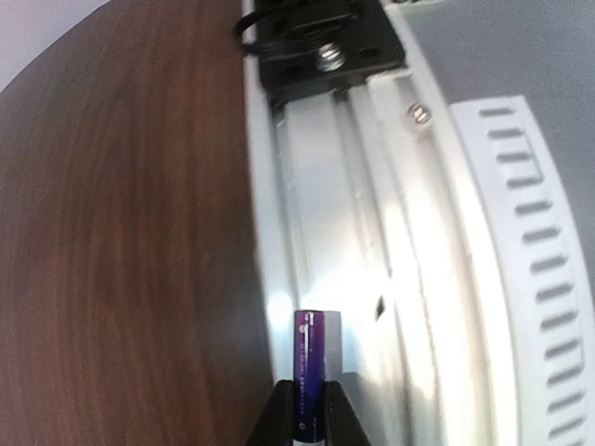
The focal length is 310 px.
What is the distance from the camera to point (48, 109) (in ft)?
0.67

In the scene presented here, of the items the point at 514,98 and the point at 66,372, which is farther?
the point at 66,372

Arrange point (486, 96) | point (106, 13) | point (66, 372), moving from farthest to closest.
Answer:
point (106, 13)
point (66, 372)
point (486, 96)

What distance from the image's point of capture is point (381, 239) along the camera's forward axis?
0.365ft

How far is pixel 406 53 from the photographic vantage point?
0.410 ft

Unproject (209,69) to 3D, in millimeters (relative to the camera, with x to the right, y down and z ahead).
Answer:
(-54, -92, 156)

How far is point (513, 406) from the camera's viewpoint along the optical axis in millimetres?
84

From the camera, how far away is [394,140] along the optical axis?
0.386 feet

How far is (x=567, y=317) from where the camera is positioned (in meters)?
0.09

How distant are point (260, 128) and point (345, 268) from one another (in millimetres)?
73

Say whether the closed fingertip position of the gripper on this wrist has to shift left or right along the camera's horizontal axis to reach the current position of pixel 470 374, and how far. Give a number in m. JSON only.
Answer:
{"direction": "right", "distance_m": 0.057}

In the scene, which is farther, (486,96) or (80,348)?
(80,348)

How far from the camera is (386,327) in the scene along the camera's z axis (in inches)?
4.08

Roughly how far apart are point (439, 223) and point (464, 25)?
0.11 meters

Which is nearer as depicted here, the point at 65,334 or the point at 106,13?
the point at 65,334

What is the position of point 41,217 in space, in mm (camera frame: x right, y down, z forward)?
(-187, -10, 168)

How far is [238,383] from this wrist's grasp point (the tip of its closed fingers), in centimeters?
3.4

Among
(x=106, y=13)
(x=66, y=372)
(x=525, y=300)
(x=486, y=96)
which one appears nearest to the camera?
(x=525, y=300)

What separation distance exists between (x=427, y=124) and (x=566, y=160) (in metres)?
0.06

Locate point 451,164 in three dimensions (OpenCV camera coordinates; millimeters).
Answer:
(56, -26, 110)

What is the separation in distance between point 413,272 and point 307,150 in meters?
0.06

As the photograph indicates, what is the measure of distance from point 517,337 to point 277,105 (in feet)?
0.46

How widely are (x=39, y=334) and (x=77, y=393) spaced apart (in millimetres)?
54

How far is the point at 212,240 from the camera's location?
0.13m

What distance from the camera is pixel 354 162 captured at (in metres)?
0.12

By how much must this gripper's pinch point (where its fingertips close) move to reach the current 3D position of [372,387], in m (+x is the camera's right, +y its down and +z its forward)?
(0.023, 0.002, 0.007)

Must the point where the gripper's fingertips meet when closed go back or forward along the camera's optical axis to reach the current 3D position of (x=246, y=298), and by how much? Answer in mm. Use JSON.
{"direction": "forward", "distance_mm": 26}
